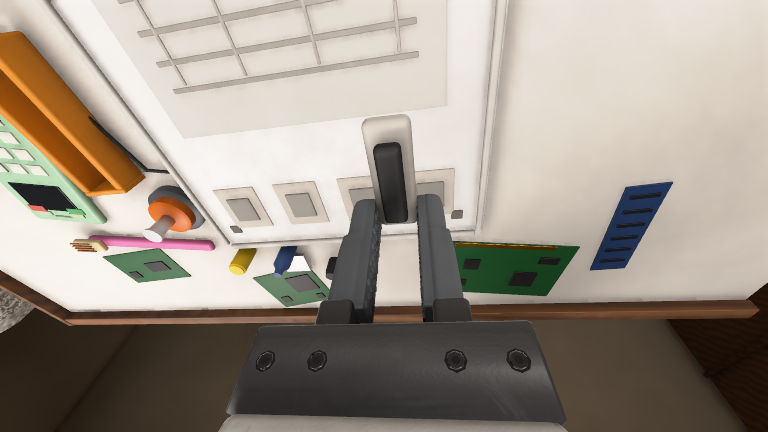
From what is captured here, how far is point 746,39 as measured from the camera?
0.931 feet

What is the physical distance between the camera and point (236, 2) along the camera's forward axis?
27.7cm

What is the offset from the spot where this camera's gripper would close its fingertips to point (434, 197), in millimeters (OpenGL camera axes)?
(15, 5, 11)

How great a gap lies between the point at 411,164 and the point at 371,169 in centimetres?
1.6

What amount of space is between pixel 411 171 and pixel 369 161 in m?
0.017

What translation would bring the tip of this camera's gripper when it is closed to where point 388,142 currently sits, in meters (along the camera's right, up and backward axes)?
(-0.005, 0.024, 0.030)

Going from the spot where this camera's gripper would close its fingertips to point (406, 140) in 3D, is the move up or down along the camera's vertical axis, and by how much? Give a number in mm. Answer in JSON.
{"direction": "up", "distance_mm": 24}

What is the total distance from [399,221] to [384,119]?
4.2 centimetres

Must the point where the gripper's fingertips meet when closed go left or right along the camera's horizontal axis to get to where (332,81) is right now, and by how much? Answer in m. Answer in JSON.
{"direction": "left", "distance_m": 0.067}

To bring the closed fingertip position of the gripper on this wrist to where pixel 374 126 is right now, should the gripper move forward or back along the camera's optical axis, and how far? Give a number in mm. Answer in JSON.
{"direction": "back", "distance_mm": 33}

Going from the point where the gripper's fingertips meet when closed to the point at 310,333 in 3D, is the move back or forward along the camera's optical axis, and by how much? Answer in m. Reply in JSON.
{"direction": "back", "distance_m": 0.060}

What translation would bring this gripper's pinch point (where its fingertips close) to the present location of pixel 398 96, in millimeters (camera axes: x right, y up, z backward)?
(10, 139, -197)

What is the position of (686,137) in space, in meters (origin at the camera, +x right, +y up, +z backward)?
(0.388, 0.101, -0.354)

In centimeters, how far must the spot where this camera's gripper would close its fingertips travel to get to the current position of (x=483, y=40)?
25.6

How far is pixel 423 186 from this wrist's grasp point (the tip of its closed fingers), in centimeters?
28.3

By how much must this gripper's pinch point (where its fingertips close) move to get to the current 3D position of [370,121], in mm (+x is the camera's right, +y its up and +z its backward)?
(-12, 30, 33)

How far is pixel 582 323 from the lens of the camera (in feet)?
5.907

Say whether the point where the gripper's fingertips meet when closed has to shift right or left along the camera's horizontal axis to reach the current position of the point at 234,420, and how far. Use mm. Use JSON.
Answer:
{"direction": "left", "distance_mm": 38}

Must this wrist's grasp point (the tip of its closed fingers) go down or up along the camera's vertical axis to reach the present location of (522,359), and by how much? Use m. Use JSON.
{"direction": "down", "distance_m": 0.033}

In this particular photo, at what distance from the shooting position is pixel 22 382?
5.456 feet
